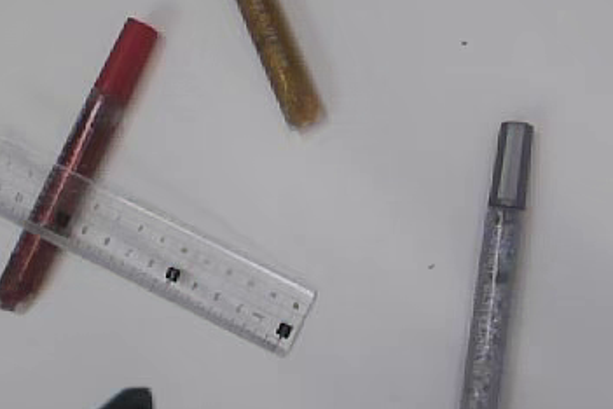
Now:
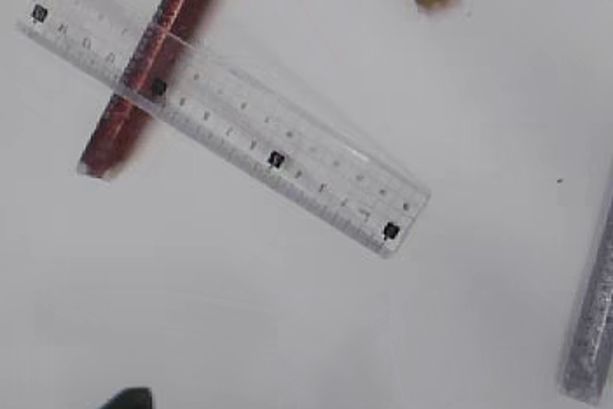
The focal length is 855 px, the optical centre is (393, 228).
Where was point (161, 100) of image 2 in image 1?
[65, 231]
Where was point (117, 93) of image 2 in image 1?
[26, 229]
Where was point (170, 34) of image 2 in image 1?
[71, 172]
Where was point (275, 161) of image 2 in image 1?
[171, 276]
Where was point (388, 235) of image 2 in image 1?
[282, 334]
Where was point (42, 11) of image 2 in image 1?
out of view
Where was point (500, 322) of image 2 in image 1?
[391, 406]
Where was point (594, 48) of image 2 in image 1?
[446, 146]
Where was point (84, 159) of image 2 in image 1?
out of view
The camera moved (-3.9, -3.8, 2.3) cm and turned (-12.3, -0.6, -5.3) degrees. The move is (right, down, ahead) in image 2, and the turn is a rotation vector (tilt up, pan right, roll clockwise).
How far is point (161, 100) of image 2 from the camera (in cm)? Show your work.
Same point in image 1: (65, 231)
Lens distortion: small
With the camera's turn undone = (65, 231) rotated by (12.3, 0.6, 5.3) degrees = (76, 14)
Disparity in y = 14 − 100 = -86 px
Pixels from centre = 14 − 228 = -214 px
Depth = (focal length × move down − pixels from centre × move ahead) ÷ disparity = (855 × (-3.8) − (-214) × 2.3) ÷ (-86) = (-3249 − (-492.2)) ÷ (-86) = -2756.8 ÷ (-86) = 32.1 cm
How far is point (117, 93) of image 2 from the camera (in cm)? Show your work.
Same point in image 1: (26, 229)
Lens distortion: small
With the camera's turn undone = (26, 229) rotated by (12.3, 0.6, 5.3) degrees = (37, 9)
Disparity in y = 9 − 93 = -84 px
Pixels from centre = 9 − 228 = -219 px
Depth = (focal length × move down − pixels from centre × move ahead) ÷ disparity = (855 × (-3.8) − (-219) × 2.3) ÷ (-84) = (-3249 − (-503.7)) ÷ (-84) = -2745.3 ÷ (-84) = 32.7 cm
